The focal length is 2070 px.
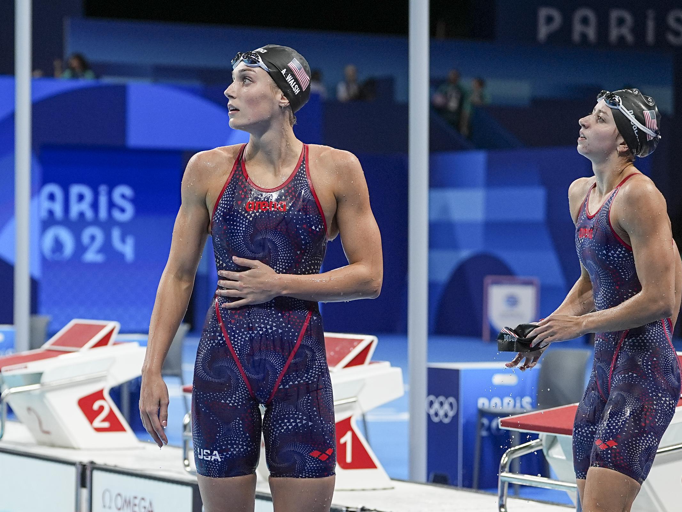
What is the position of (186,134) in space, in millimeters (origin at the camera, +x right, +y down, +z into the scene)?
(-1700, -1342, 22849)

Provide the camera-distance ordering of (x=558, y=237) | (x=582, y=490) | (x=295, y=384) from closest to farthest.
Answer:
(x=295, y=384) → (x=582, y=490) → (x=558, y=237)

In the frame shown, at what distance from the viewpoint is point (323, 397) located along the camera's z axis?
4.68m

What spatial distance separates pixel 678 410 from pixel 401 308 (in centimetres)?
2715

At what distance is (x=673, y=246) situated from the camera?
537 centimetres

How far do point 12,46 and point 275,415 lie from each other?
2518 centimetres

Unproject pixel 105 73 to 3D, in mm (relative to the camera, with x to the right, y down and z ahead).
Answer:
(-3244, -2507, 28511)

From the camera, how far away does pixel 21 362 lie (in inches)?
453

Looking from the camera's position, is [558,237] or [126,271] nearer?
[126,271]

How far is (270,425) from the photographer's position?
15.1ft

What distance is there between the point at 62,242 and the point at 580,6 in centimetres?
1694

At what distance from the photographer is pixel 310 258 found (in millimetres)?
4726

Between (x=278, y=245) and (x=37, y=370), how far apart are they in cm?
662

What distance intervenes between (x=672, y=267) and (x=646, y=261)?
80mm

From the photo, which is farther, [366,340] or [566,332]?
[366,340]

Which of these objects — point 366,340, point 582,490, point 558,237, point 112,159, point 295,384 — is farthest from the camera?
point 558,237

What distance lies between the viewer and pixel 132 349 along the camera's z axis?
11.7m

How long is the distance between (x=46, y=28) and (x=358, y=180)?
80.5 ft

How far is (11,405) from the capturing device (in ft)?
38.5

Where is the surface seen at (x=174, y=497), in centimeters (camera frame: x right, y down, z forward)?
(-75, 108, 928)

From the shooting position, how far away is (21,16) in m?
13.3

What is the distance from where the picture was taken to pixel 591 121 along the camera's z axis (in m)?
5.57
